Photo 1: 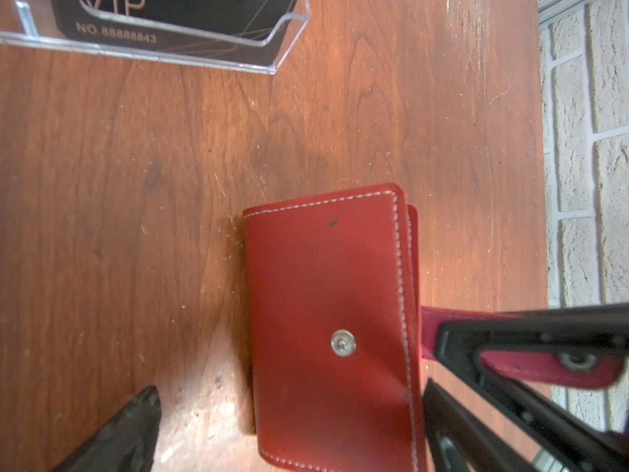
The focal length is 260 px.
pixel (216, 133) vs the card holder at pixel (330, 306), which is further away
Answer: Pixel (216, 133)
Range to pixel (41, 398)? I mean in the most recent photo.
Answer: 7.6cm
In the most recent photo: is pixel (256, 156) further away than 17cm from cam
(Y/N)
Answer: N
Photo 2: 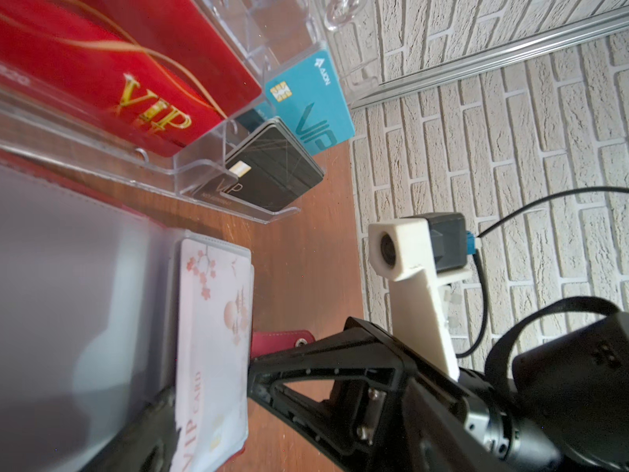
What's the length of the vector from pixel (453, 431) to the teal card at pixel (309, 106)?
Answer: 14.3cm
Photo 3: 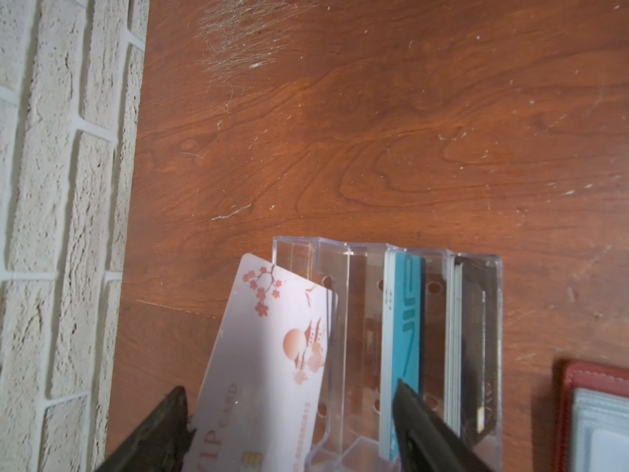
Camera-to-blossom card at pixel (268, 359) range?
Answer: 10.7cm
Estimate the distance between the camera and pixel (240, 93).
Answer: 27.8cm
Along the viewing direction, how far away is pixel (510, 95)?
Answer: 18.2cm
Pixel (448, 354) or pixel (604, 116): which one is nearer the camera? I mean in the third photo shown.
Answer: Pixel (448, 354)
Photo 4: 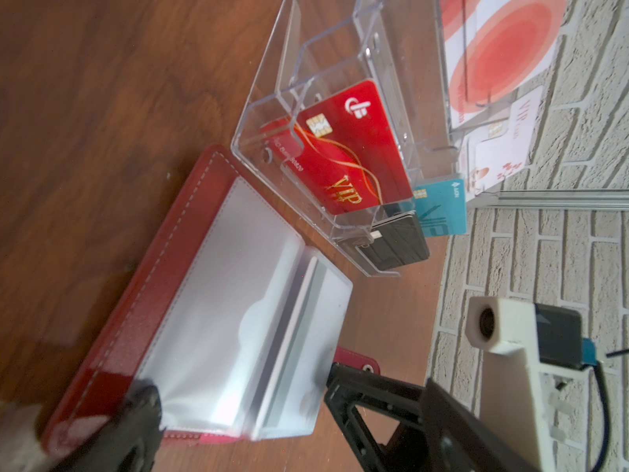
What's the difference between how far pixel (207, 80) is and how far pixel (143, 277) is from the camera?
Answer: 2.1cm
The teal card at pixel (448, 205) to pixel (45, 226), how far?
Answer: 22.3cm
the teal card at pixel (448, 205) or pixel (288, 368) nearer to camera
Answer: Pixel (288, 368)
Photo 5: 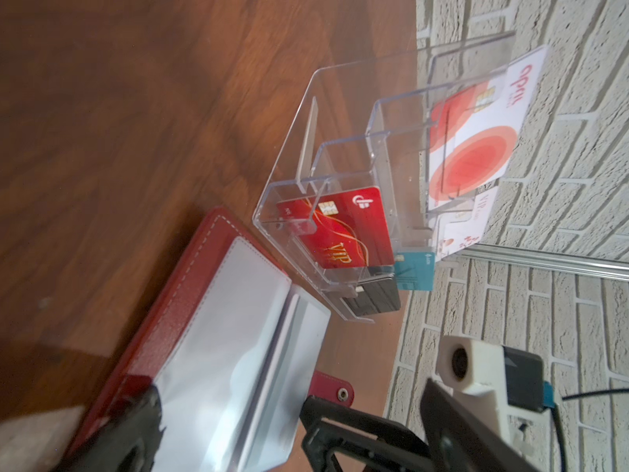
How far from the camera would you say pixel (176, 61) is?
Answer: 8.6cm
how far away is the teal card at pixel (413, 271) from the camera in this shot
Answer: 24.5cm
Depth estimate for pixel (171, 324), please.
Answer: 8.6cm
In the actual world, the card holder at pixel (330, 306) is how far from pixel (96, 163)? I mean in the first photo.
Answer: 9.8cm
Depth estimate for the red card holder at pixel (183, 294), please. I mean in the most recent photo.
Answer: 8.9cm
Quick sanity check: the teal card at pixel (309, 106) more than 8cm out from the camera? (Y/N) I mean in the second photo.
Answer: Y
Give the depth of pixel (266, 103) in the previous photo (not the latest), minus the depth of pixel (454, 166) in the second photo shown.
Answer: -59.7cm
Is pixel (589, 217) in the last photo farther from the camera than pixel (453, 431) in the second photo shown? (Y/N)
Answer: Y
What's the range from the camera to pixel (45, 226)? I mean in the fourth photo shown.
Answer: 6.4cm
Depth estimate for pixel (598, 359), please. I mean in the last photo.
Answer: 65.6cm
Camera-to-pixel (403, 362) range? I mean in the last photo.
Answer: 76.7cm
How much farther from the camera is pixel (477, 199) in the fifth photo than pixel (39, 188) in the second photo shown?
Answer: 15.1cm
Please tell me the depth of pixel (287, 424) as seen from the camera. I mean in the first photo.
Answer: 10.2cm
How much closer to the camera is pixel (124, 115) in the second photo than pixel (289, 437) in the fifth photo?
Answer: 7.6cm
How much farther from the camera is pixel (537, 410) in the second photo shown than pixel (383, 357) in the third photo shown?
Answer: 3.7cm
